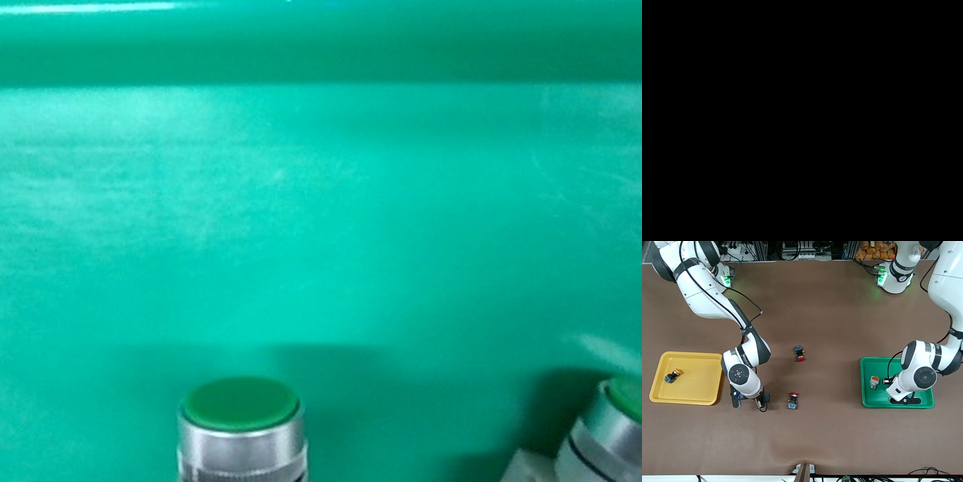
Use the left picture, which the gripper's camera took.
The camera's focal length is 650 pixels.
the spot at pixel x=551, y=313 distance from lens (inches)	6.4
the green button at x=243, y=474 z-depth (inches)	5.0
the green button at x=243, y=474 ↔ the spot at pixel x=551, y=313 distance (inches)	3.4
